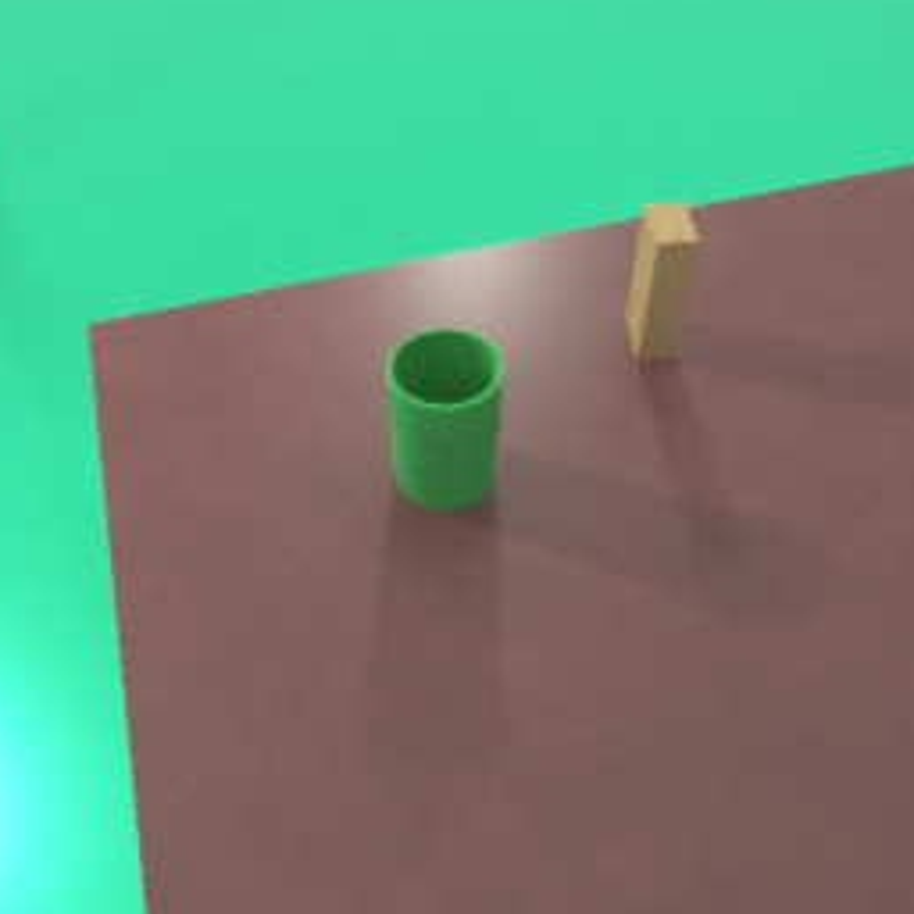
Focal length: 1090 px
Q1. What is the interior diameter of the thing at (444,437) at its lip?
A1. 7.3cm

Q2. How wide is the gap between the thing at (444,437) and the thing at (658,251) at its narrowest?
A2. 15.8cm

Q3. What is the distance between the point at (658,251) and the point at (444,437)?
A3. 22.7cm

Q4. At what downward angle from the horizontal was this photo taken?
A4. 49°

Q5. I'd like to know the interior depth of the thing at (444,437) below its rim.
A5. 10.4cm

